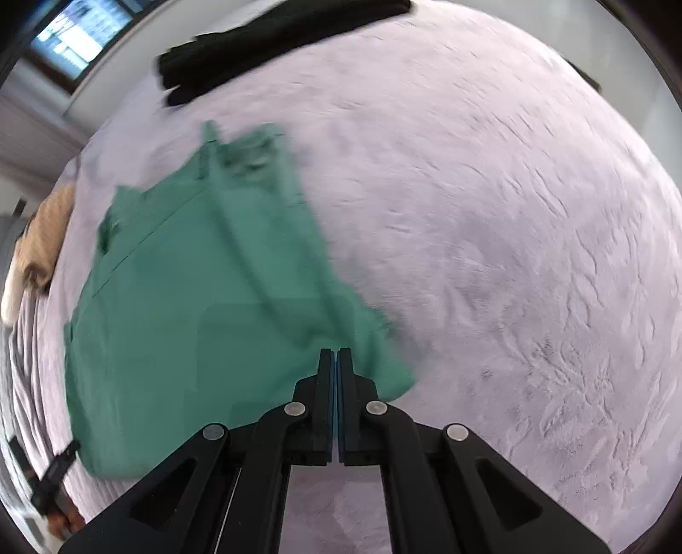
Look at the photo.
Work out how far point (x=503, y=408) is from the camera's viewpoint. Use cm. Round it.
Approximately 11 cm
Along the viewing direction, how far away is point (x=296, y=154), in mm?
Approximately 195 mm
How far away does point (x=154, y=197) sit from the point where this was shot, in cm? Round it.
Approximately 24 cm
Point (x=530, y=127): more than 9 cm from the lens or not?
Yes
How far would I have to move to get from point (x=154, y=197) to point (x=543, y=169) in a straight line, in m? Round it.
Approximately 0.37 m
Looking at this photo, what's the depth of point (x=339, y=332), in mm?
Approximately 153 mm
